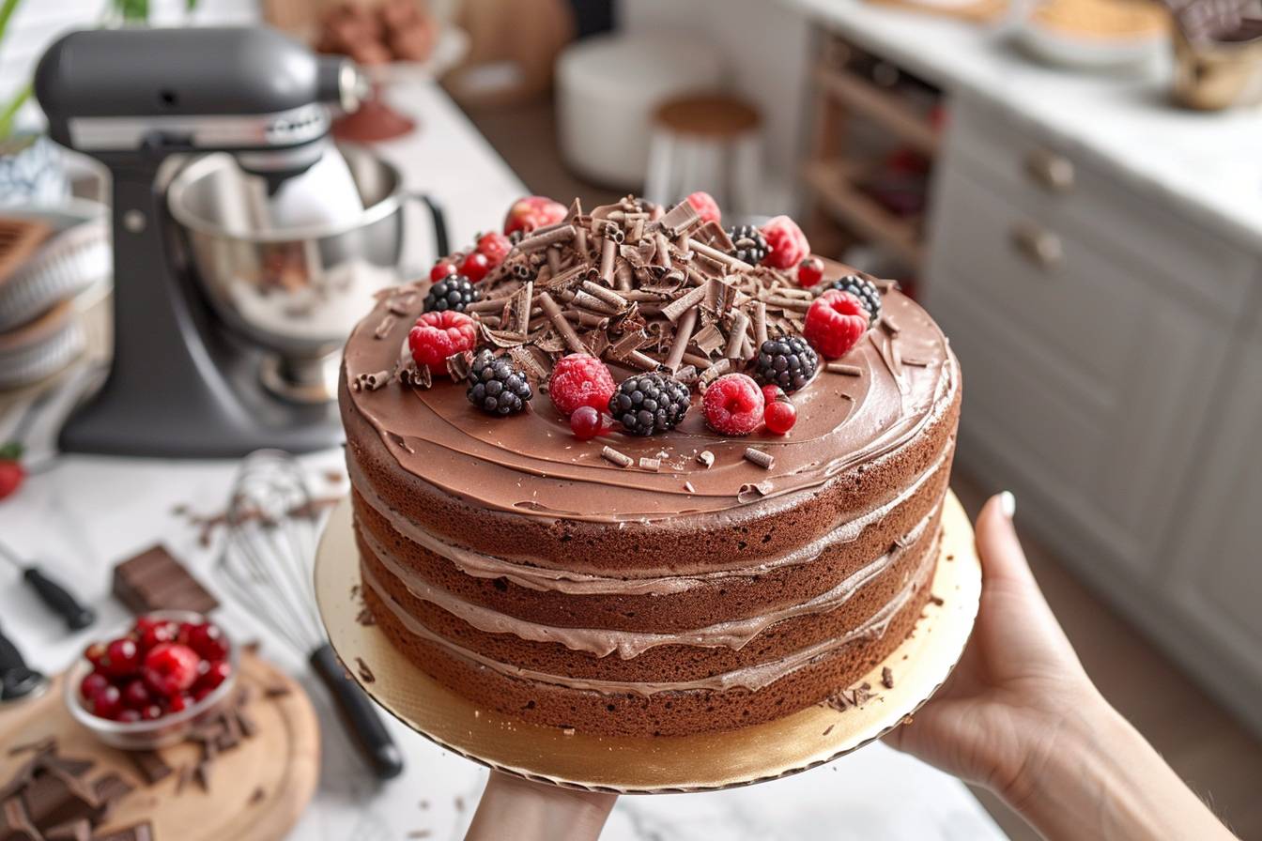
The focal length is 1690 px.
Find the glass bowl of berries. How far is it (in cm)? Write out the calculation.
Location: (153, 680)
Edges: (70, 713), (235, 646)
Size in pixels = √((235 − 70)² + (713 − 646)²) = 178 px
True size ≈ 10.3 cm
Distance from the camera = focal length × true size / size in pixels = 1690 × 10.3 / 178 = 97.8 cm
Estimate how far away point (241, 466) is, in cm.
119.9
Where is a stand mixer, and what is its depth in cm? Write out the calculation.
Location: (231, 263)
Edges: (197, 28), (246, 451)
Size in pixels = √((246 − 197)² + (451 − 28)²) = 426 px
True size ≈ 29.8 cm
Distance from the camera = focal length × true size / size in pixels = 1690 × 29.8 / 426 = 118.2 cm
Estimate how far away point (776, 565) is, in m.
0.82
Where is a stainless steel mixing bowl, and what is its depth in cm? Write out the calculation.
Location: (289, 264)
Edges: (173, 178), (360, 316)
Size in pixels = √((360 − 173)² + (316 − 178)²) = 232 px
True size ≈ 16.5 cm
Distance from the camera = focal length × true size / size in pixels = 1690 × 16.5 / 232 = 120.2 cm
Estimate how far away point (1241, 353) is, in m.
1.39
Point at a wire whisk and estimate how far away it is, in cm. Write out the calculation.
Location: (290, 587)
Edges: (242, 463), (381, 778)
Size in pixels = √((381 − 242)² + (778 − 463)²) = 344 px
True size ≈ 22.8 cm
Distance from the camera = focal length × true size / size in pixels = 1690 × 22.8 / 344 = 112.0 cm
